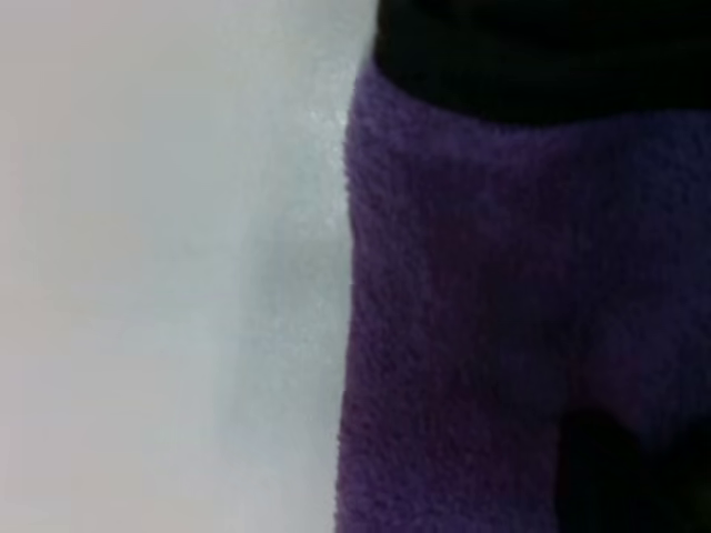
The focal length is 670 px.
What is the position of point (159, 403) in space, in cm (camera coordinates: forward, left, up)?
(13.4, 3.7, -2.6)

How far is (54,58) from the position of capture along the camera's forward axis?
0.365 feet

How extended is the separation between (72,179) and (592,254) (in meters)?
0.090

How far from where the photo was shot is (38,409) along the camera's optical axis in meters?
0.134

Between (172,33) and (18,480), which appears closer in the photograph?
(172,33)

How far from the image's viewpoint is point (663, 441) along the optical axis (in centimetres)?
11.9

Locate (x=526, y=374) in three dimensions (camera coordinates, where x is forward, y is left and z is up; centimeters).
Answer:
(11.9, -3.1, -1.8)

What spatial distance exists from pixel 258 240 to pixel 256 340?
20 mm

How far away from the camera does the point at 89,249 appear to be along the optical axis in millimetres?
123

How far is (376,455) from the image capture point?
0.125 meters

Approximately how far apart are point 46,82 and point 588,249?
0.094 meters

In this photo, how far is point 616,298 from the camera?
0.115 metres

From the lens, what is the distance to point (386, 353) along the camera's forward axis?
121 millimetres

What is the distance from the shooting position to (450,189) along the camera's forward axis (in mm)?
112

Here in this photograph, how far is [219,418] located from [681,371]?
85 millimetres

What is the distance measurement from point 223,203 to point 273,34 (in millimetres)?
30

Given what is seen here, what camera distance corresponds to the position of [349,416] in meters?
0.127

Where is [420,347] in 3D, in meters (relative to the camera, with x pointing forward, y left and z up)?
(0.119, -0.013, -0.013)

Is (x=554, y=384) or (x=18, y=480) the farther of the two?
(x=18, y=480)

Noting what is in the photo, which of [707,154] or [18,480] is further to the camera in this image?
[18,480]

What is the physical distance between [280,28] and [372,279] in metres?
0.044
